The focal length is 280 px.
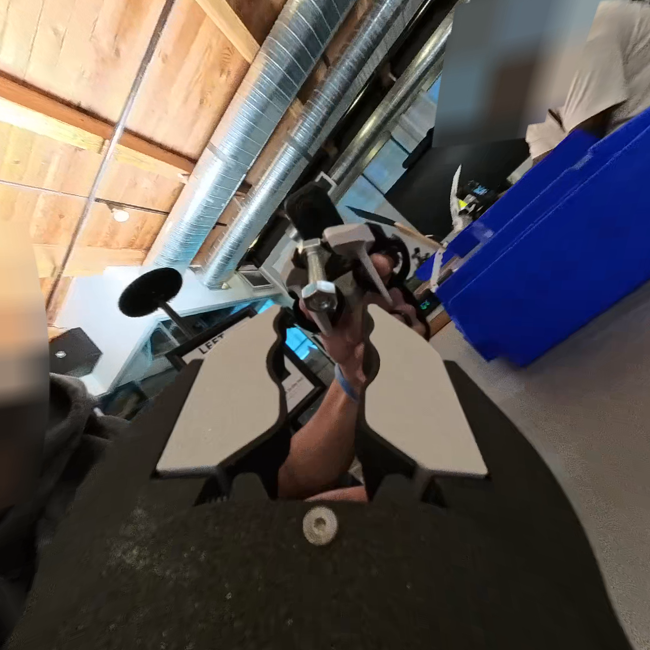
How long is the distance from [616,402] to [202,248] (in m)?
4.787

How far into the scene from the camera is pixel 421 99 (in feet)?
14.081

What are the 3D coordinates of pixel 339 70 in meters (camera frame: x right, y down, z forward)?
(0.143, -2.546, 2.872)

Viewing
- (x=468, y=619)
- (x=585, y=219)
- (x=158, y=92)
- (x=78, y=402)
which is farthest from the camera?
(x=158, y=92)

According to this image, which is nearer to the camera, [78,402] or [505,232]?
[78,402]

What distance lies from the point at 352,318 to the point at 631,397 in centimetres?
18.7

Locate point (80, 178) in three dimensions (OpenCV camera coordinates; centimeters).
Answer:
(-214.1, -128.0, 248.2)

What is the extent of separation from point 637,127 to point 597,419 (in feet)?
1.196

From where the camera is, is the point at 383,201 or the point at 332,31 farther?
the point at 383,201

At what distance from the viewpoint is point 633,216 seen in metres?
0.244

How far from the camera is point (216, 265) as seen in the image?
3.832m

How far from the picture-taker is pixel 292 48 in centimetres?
231.6

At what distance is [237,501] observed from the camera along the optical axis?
0.052 m

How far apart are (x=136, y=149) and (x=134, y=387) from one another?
300.7 cm

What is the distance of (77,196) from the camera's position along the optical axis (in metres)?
2.551

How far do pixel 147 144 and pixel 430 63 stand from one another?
3.738 m

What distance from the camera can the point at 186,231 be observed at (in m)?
2.992

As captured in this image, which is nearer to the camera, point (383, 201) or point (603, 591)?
point (603, 591)

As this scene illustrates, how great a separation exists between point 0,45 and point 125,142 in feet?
2.432

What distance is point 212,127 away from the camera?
305.4 centimetres

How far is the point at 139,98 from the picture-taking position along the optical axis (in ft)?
7.741

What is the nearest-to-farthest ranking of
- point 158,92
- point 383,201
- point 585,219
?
1. point 585,219
2. point 158,92
3. point 383,201

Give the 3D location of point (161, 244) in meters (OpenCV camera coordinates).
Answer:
(-1.779, -0.875, 3.075)
